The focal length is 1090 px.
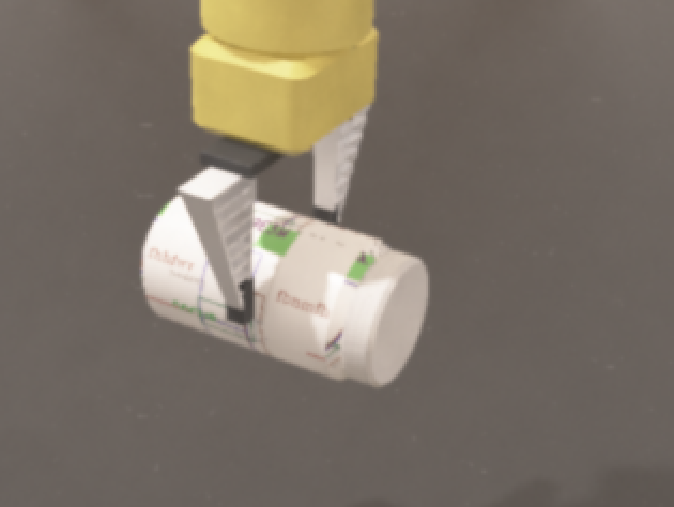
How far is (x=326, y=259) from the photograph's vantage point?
471 mm

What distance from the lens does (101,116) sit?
121.3 centimetres

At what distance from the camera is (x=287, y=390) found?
0.779 metres

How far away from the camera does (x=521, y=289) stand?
0.891m
